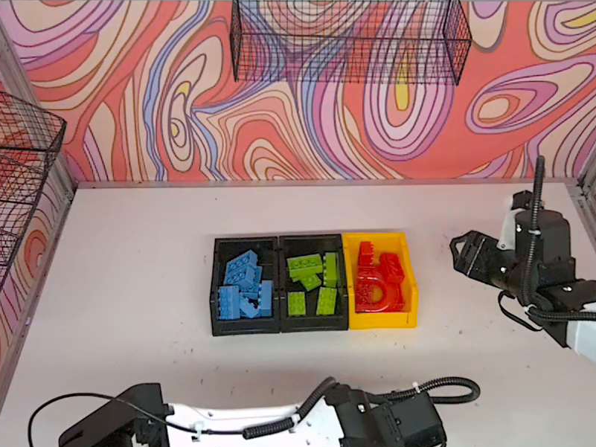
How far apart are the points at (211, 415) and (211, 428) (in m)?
0.014
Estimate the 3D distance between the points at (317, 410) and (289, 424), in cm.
4.7
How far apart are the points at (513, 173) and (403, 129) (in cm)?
30.8
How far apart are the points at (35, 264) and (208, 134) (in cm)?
45.5
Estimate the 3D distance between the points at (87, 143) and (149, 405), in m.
0.889
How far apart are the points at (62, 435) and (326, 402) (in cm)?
24.6
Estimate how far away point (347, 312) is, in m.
0.967
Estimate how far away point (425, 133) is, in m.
1.195
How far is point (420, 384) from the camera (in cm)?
63.4
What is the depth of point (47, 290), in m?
1.069
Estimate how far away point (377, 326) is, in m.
0.976
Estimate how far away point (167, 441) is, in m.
0.444
